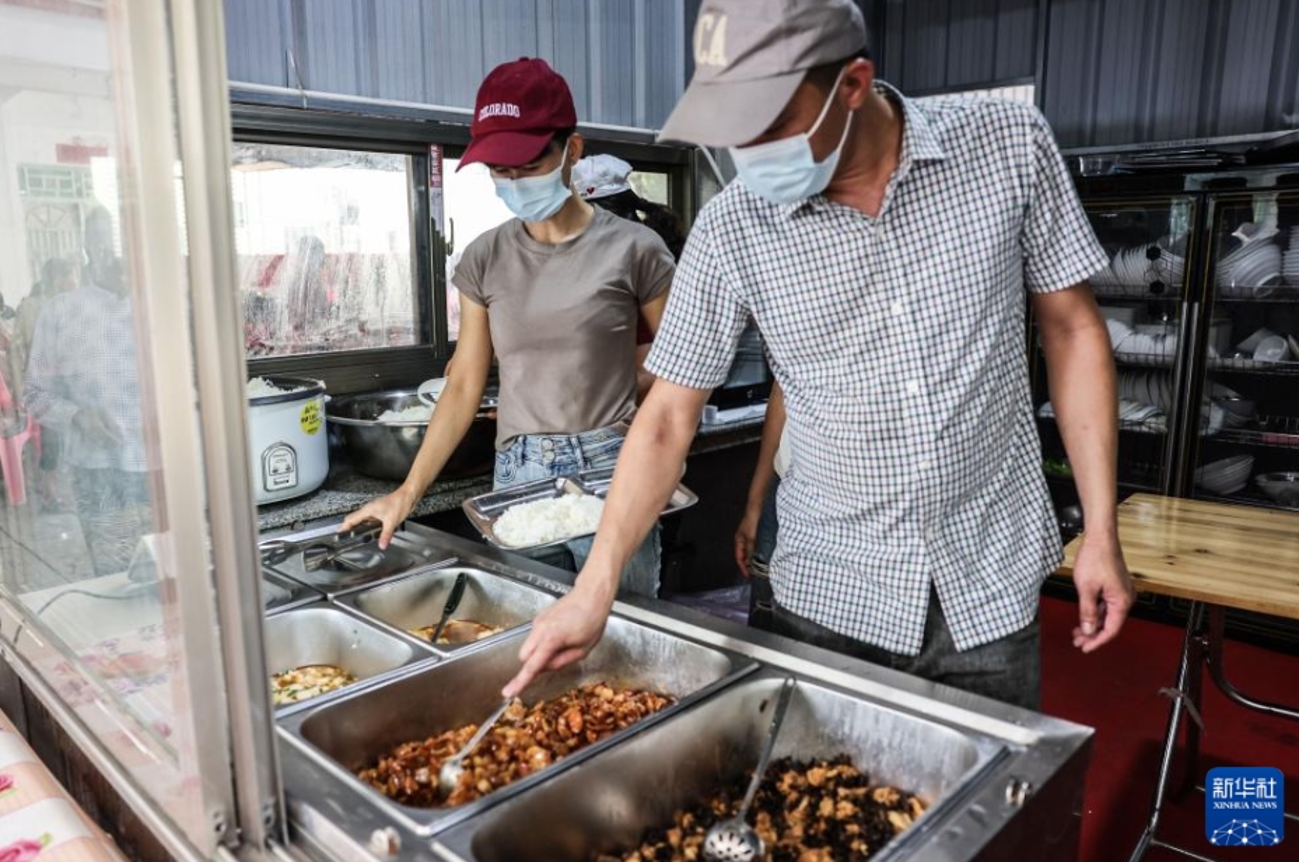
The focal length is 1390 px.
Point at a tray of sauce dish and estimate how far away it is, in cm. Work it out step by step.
Position in the image: (468, 617)
Edges: (339, 601), (549, 603)
Size in pixels = sqrt((549 - 339)^2 + (603 - 601)^2) = 210 px
Physical size ≈ 29.5 cm
Depth = focal length * physical size / size in pixels = 1390 * 29.5 / 210 = 195.3 cm
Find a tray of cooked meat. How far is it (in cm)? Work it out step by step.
Position in the image: (524, 739)
Edges: (318, 764), (746, 659)
Size in pixels = sqrt((746 - 318)^2 + (764 - 659)^2) = 441 px
Physical size ≈ 51.6 cm
Depth = focal length * physical size / size in pixels = 1390 * 51.6 / 441 = 162.6 cm
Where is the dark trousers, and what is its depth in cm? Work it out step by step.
Position in the image: (941, 655)
Edges: (770, 624), (1039, 675)
Size in pixels = sqrt((1039 - 770)^2 + (675 - 624)^2) = 274 px
Physical size ≈ 33.0 cm
Depth = focal length * physical size / size in pixels = 1390 * 33.0 / 274 = 167.4 cm
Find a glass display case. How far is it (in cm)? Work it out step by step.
Position in the image: (1133, 340)
Edges: (1077, 531), (1158, 198)
Size in pixels = sqrt((1158 - 1077)^2 + (531 - 198)^2) = 343 px
Physical size ≈ 97.5 cm
Depth = focal length * physical size / size in pixels = 1390 * 97.5 / 343 = 395.1 cm
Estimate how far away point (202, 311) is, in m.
1.166
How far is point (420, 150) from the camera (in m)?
3.237
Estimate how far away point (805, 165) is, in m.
1.550
